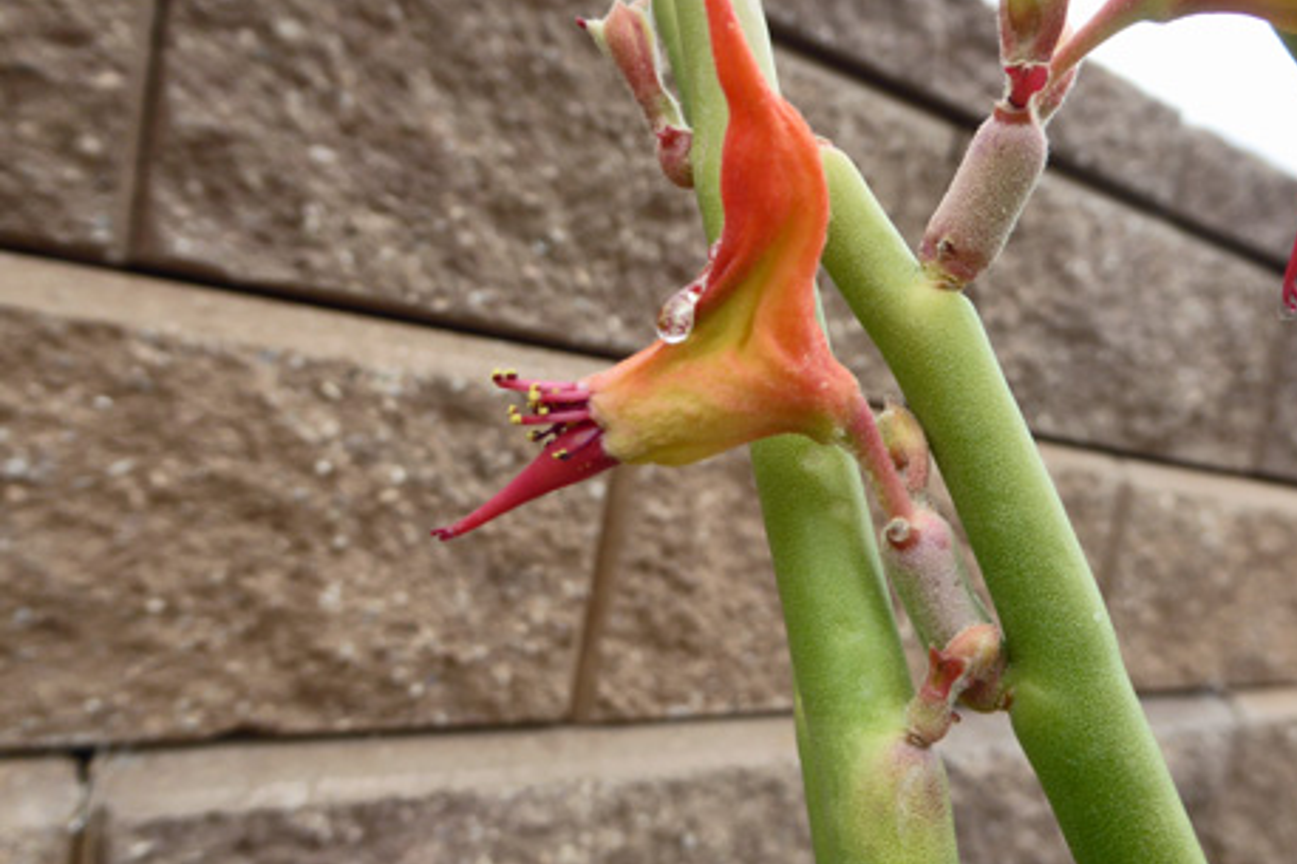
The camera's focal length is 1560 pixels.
Distance of the red petal at <760, 165> from the lens?
[1] 423 millimeters
[2] 41 millimeters
[3] 194 millimeters
[4] 89 millimeters

[4]

I need to know if the red tubular flower at <729, 315> is closer than 200 millimeters to the camera.
[1] No
[2] Yes

[2]

Along the viewing direction, how far away is the flower bud at <647, 80>?
[1] 34 millimeters
[2] 63 millimeters
[3] 18 millimeters
[4] 117 millimeters

[4]

Find the depth of the pink flower tip at <556, 454>.
[1] 98 millimeters
[2] 69 millimeters

[1]

What distance separates the surface at <930, 800> from the camera?
[1] 198 millimeters
[2] 99 millimeters

[2]

